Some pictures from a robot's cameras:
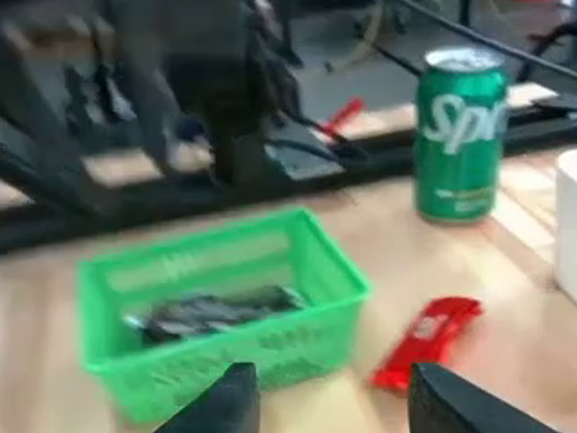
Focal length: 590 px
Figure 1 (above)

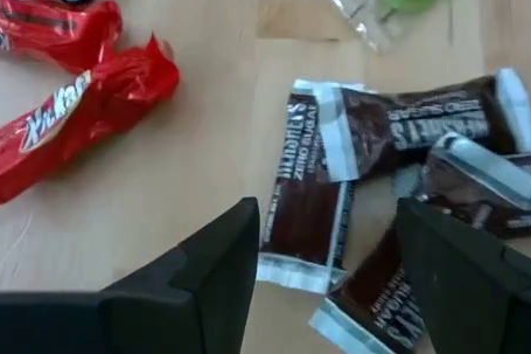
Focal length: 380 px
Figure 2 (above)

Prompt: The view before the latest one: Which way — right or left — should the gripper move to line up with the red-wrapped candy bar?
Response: right

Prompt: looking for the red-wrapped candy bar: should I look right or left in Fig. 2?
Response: left

